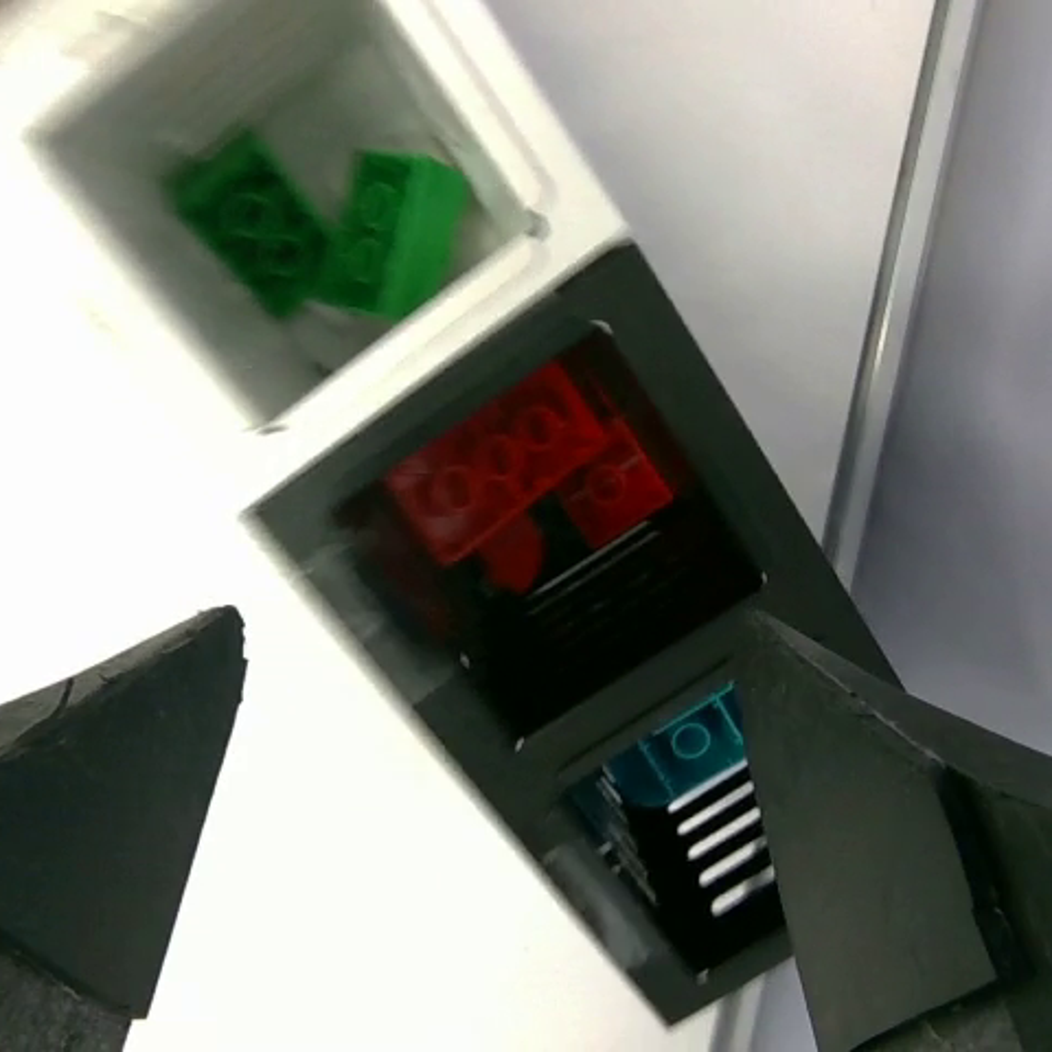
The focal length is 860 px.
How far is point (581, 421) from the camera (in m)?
0.26
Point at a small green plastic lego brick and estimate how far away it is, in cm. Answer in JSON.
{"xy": [393, 246], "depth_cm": 25.6}
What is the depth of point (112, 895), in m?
0.10
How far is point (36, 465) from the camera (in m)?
0.32
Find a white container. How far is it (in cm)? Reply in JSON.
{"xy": [329, 77], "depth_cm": 26.5}
